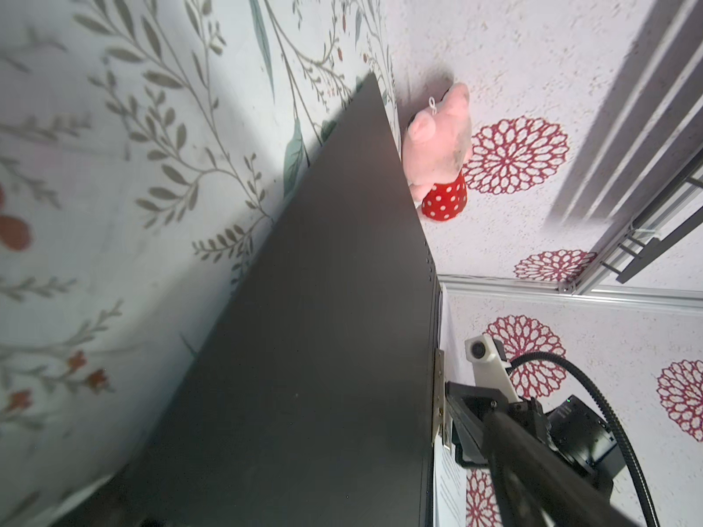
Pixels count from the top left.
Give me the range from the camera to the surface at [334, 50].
0.191 m

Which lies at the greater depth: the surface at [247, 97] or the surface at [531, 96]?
the surface at [531, 96]

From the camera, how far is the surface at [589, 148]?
0.463 m

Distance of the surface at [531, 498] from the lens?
0.077 m

